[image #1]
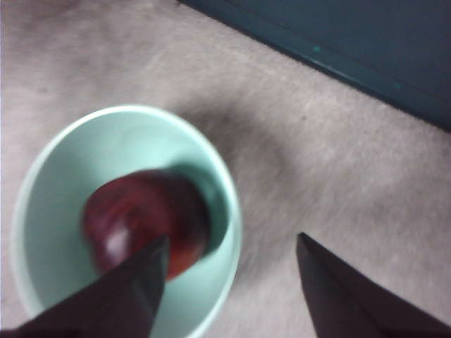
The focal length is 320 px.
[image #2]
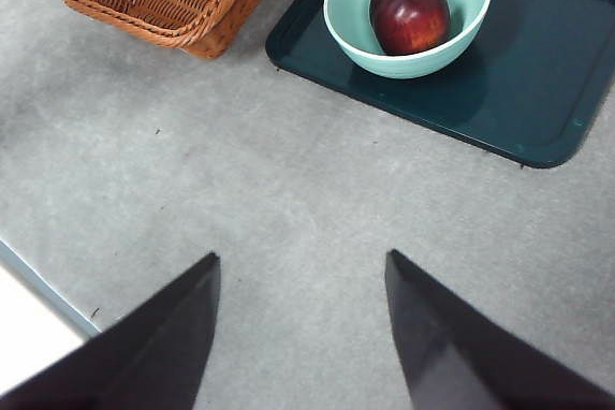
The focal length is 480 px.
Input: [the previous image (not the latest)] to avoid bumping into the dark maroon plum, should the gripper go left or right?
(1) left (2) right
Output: 2
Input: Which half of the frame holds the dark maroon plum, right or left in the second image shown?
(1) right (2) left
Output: 1
